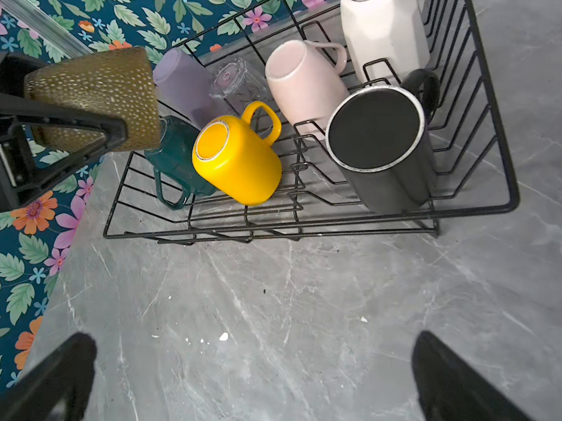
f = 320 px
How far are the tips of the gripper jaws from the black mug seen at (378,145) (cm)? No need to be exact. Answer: 21cm
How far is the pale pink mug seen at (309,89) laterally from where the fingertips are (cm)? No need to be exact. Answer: right by 7cm
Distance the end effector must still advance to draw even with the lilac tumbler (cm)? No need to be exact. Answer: 41cm
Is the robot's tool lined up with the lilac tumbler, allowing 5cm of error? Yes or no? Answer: no
